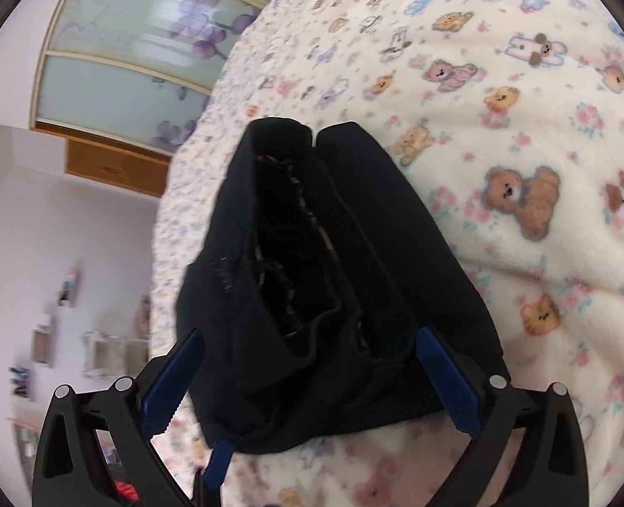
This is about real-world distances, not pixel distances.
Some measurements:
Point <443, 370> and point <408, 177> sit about 111 mm from each other.
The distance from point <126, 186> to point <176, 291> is 3003 mm.
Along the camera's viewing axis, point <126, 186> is 2625 mm out.
